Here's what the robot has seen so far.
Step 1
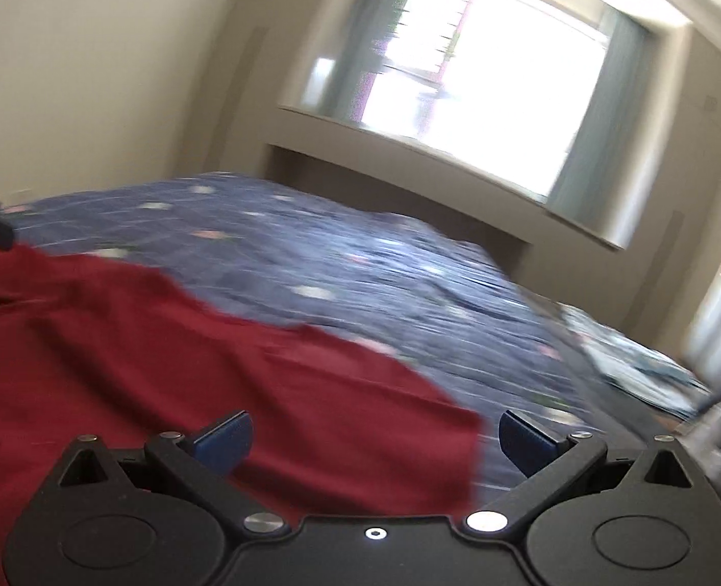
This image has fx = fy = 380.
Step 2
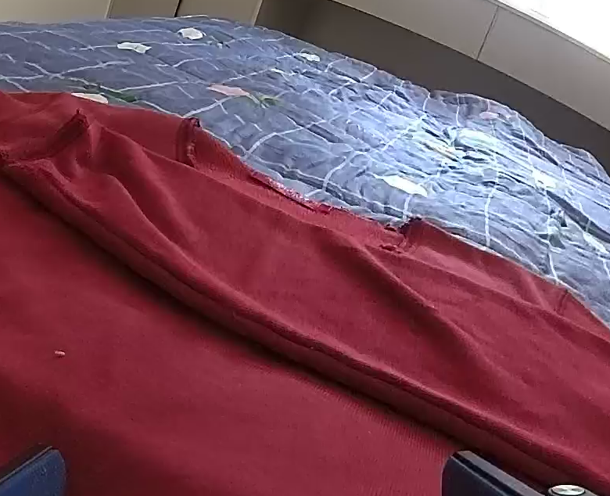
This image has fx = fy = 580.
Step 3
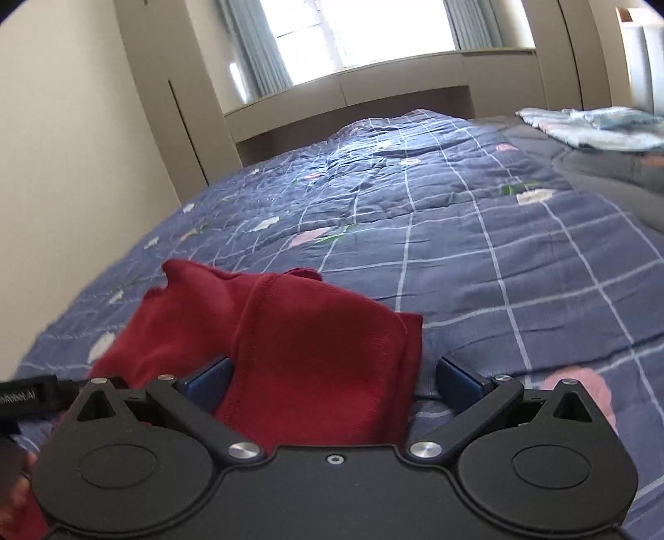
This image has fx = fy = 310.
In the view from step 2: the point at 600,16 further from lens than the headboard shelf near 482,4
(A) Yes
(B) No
(A) Yes
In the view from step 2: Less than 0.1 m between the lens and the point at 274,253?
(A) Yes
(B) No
(B) No
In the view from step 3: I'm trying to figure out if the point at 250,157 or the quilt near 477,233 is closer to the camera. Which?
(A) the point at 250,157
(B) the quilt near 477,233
(B) the quilt near 477,233
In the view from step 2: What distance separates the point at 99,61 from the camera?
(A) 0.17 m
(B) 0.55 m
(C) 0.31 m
(B) 0.55 m
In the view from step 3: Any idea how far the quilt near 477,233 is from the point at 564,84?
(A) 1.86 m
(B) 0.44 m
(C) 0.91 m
(A) 1.86 m
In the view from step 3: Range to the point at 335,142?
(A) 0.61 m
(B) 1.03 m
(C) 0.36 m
(B) 1.03 m
